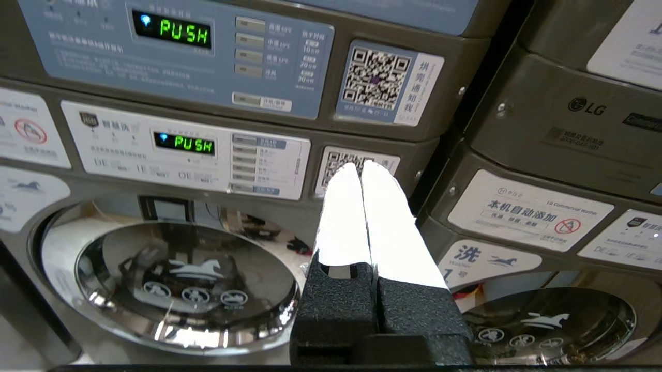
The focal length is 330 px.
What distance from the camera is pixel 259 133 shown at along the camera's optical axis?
39.7cm

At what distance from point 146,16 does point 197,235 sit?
13.63 inches

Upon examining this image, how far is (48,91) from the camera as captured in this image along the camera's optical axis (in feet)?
1.17

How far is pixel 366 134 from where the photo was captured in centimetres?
40.5

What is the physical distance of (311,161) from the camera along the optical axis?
43.0cm

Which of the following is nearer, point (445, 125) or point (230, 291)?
point (445, 125)

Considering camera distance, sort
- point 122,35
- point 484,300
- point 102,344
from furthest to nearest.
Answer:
1. point 102,344
2. point 484,300
3. point 122,35

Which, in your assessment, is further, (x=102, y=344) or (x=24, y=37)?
(x=102, y=344)

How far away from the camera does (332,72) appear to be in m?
0.35

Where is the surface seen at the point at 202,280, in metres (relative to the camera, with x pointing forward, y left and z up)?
(0.634, 0.246, -0.178)

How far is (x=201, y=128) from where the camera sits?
389 mm

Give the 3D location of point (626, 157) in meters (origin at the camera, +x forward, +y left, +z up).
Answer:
(0.392, -0.344, 0.034)

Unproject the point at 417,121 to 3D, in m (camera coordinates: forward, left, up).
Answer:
(0.395, -0.099, 0.076)

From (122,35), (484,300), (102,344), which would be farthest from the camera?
(102,344)

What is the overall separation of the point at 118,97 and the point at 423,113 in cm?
33.7

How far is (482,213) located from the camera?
476mm

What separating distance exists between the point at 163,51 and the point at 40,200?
32.6 centimetres

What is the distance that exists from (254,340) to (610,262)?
0.71m

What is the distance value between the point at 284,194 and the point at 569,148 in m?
0.36

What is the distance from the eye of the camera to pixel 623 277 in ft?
1.82

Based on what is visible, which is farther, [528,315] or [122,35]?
[528,315]

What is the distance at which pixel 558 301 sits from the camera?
0.66m

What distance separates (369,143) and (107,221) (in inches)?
16.43
